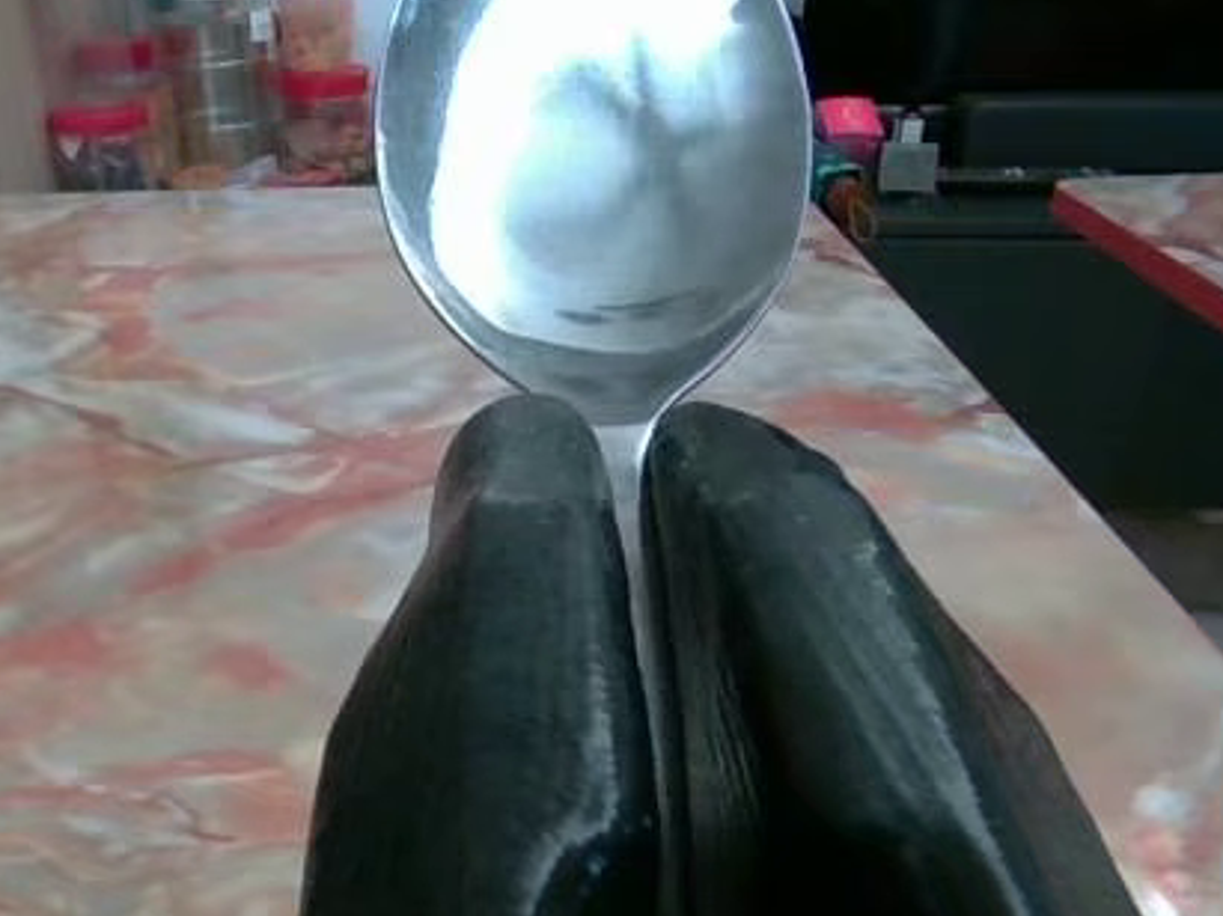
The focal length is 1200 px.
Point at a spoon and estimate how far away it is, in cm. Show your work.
Location: (593, 99)
Edges: (384, 61), (778, 282)
Apparent size = √((778 - 384)² + (282 - 61)²) = 452 px
True size ≈ 4.6 cm
Distance from the camera = focal length × true size / apparent size = 1200 × 4.6 / 452 = 12.2 cm
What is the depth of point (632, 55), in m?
0.113
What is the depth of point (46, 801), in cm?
28.4
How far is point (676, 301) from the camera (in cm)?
11.4
